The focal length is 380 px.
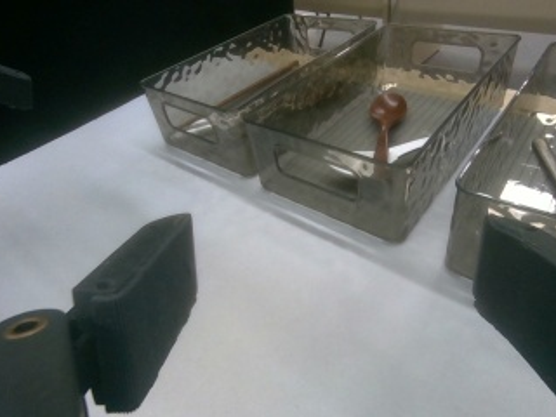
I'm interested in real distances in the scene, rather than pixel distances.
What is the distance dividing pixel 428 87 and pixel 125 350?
0.480 meters

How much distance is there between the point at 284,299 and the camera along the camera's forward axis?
27.3 cm

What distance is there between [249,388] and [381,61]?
1.354 ft

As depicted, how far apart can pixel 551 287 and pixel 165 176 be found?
0.392 m

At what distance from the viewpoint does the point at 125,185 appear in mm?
415

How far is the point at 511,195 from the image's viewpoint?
1.010 feet

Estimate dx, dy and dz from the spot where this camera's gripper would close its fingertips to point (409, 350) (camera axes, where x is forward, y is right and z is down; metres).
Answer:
(0.117, 0.066, 0.081)

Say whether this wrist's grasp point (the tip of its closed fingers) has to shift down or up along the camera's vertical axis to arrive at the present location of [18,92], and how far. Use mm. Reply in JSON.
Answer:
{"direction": "up", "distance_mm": 89}

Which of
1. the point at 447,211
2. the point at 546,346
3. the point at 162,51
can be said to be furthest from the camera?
the point at 162,51

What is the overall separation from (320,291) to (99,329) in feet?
0.728

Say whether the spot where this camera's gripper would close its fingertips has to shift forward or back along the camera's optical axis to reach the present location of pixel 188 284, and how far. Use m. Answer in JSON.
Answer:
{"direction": "back", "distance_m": 0.024}

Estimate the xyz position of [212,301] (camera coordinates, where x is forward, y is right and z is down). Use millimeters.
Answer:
(282, -48, 69)

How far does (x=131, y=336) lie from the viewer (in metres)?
0.065

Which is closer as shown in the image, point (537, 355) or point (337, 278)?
point (537, 355)

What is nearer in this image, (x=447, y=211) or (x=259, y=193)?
(x=447, y=211)

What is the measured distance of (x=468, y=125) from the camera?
1.055 feet

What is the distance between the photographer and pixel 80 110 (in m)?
0.574

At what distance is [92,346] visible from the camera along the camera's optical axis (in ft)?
0.209

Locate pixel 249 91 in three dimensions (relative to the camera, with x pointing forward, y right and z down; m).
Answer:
(0.536, -0.040, -0.165)

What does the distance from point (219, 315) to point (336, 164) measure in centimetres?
13.8

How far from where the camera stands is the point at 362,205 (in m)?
0.287

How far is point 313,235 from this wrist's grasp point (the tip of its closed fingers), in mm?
204

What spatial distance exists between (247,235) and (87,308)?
0.265m

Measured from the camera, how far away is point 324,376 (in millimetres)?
227

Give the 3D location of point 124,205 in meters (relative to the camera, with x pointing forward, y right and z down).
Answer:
(0.389, -0.154, -0.003)

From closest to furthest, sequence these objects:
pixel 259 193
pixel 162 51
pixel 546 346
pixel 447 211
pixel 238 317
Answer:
pixel 546 346 → pixel 238 317 → pixel 447 211 → pixel 259 193 → pixel 162 51

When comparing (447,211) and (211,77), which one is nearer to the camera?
(447,211)
